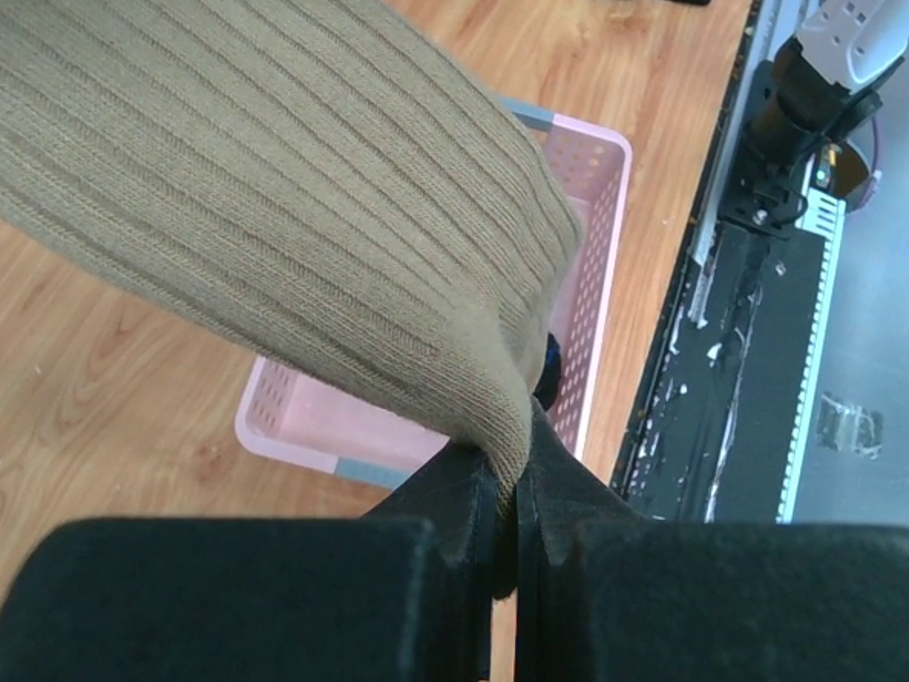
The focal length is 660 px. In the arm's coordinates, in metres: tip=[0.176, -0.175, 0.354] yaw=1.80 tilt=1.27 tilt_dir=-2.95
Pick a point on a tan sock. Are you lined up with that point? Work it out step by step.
Tan sock: at (180, 103)
Going straight down, the gripper lands at: (511, 403)
Offset right in the picture ≈ -0.055 m
Offset up in the picture ≈ 0.022 m
Picture right, in the arm's axes = (cos(yaw), sin(yaw)) = (cos(1.80), sin(1.80)) = (-0.227, 0.974)
Picture up, in the arm's axes = (-sin(yaw), cos(yaw)) = (-0.974, -0.227)
Move = offset right × picture right + offset up × picture up = -0.055 × (-0.227, 0.974) + 0.022 × (-0.974, -0.227) = (-0.009, -0.059) m
Goal = tip + move = (0.176, -0.175) + (-0.009, -0.059) = (0.167, -0.234) m
Distance to move = √((-0.009)² + (-0.059)²) = 0.060 m
Lined up (within 0.02 m)? 0.060 ≥ 0.02, so no
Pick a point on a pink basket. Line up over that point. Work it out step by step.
Pink basket: at (305, 425)
Going straight down, the gripper lands at: (511, 403)
Offset right in the picture ≈ -0.106 m
Offset up in the picture ≈ 0.070 m, ignoring height (the point only appears below the landing spot because of the viewpoint)
Picture right, in the arm's axes = (cos(yaw), sin(yaw)) = (cos(1.80), sin(1.80)) = (-0.227, 0.974)
Picture up, in the arm's axes = (-sin(yaw), cos(yaw)) = (-0.974, -0.227)
Move = offset right × picture right + offset up × picture up = -0.106 × (-0.227, 0.974) + 0.070 × (-0.974, -0.227) = (-0.044, -0.119) m
Goal = tip + move = (0.176, -0.175) + (-0.044, -0.119) = (0.132, -0.294) m
Distance to move = √((-0.044)² + (-0.119)²) = 0.127 m
Lined up before the move (within 0.02 m)? 0.127 ≥ 0.02, so no
